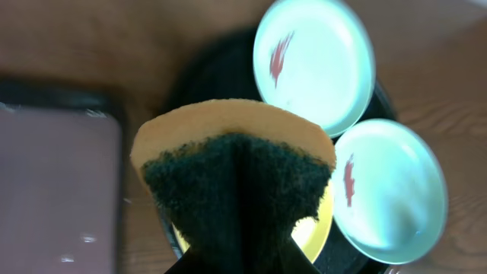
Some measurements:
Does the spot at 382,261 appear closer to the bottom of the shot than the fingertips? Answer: Yes.
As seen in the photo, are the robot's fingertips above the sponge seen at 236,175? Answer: No.
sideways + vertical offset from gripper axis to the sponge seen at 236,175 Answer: Go 0.2 cm to the left and 3.3 cm up.
